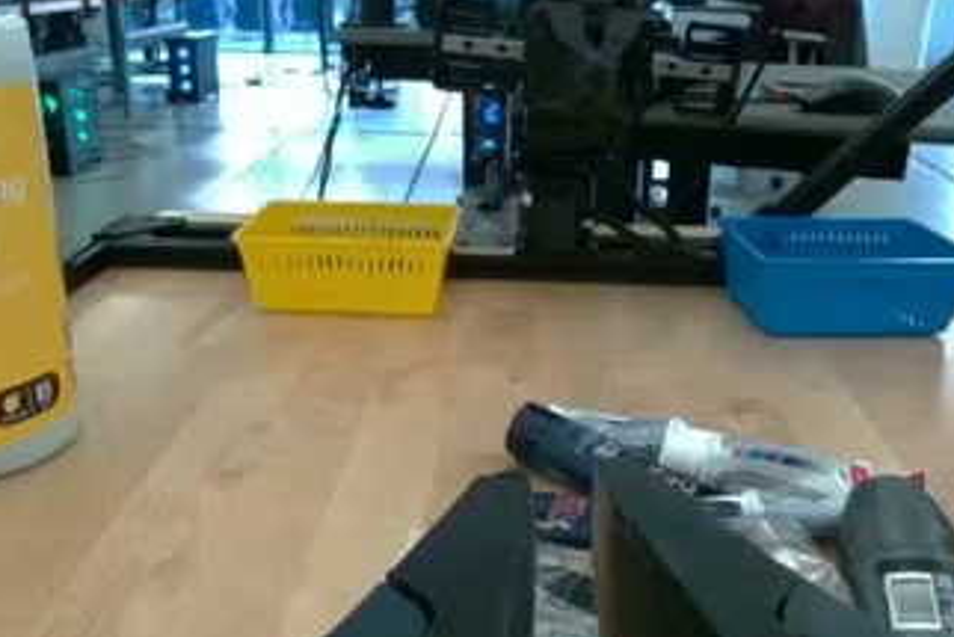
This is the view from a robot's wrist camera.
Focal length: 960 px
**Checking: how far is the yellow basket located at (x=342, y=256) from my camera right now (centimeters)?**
Approx. 66.5 centimeters

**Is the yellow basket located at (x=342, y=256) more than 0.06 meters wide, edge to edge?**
Yes

